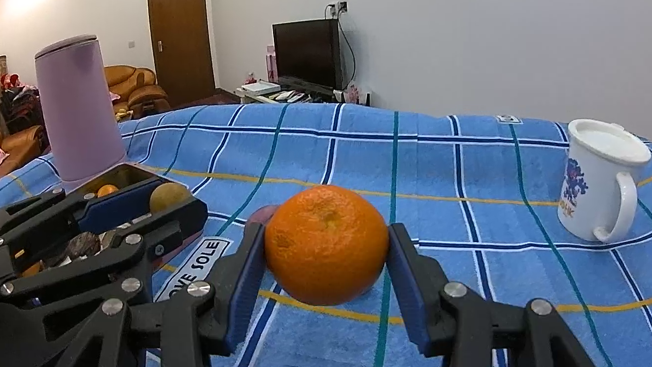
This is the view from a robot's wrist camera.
If the robot turned its wrist camera as little as possible so that the tall lilac cylindrical container located at column 84, row 134 ended up dead centre, would it turn left or right?
(1) right
(2) left
Answer: (2)
Is the strip of image to the left of the tall lilac cylindrical container located at column 84, row 134 narrower than the strip to its right?
(1) yes
(2) no
Answer: (1)
